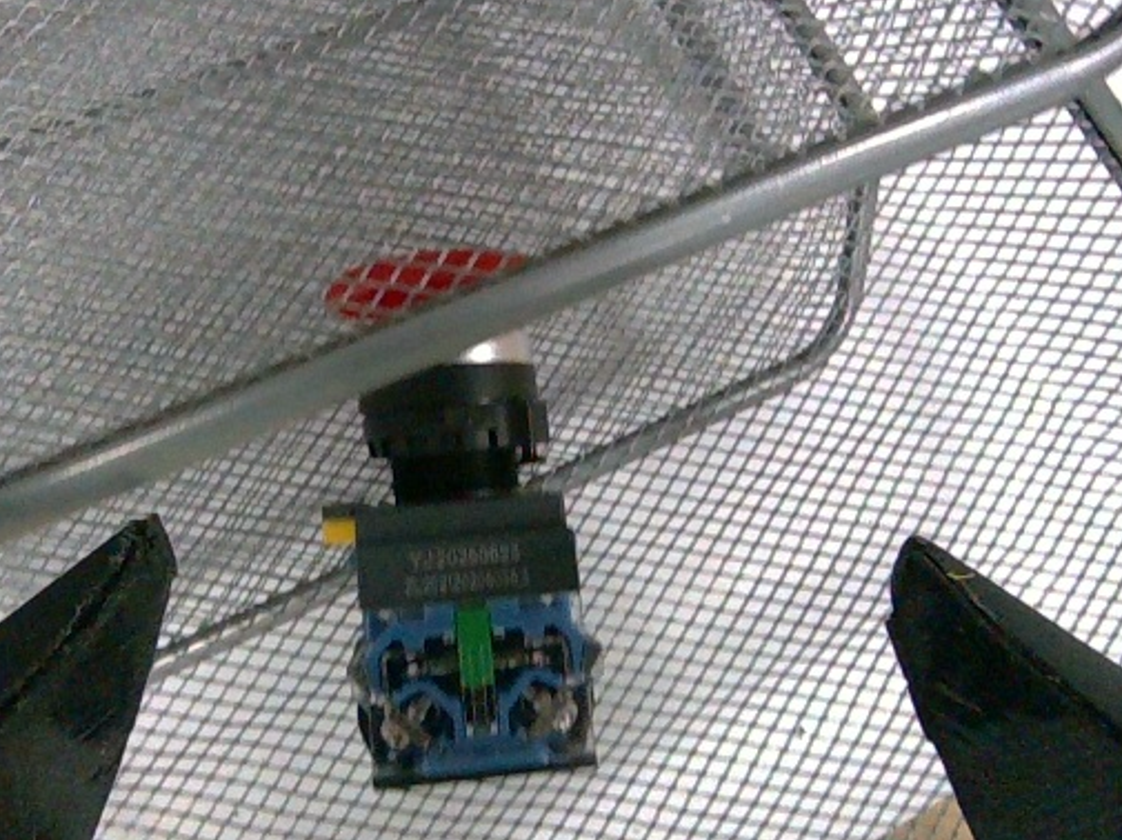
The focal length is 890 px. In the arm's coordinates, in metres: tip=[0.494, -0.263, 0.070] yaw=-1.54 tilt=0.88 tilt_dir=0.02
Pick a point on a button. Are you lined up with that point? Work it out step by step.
Button: at (472, 630)
Spot straight below the gripper: (489, 560)
Error right in the image ~ -0.002 m
Error up in the image ~ -0.009 m
Image right, in the arm's axes = (cos(yaw), sin(yaw)) = (cos(-1.54), sin(-1.54)) = (0.031, -1.000)
Image up, in the arm's axes = (-sin(yaw), cos(yaw)) = (1.000, 0.031)
Move = error right * image right + error up * image up = -0.002 * (0.031, -1.000) + (-0.009) * (1.000, 0.031) = (-0.009, 0.002) m
Target = tip + move = (0.494, -0.263) + (-0.009, 0.002) = (0.485, -0.261) m
Distance to move = sqrt((-0.009)**2 + 0.002**2) = 0.009 m
Lined up (within 0.02 m)? 0.009 < 0.02, so yes
